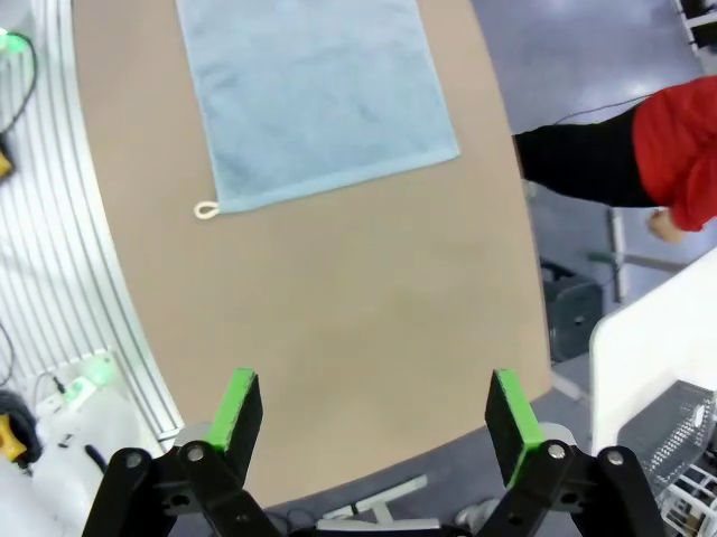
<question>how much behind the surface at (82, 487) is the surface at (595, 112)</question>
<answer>~127.1 centimetres</answer>
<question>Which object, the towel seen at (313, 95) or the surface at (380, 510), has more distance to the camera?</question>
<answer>The surface at (380, 510)</answer>
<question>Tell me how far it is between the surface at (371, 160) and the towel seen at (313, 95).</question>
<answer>~11.8 centimetres</answer>
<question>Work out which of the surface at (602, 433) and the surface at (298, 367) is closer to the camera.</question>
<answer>The surface at (298, 367)</answer>
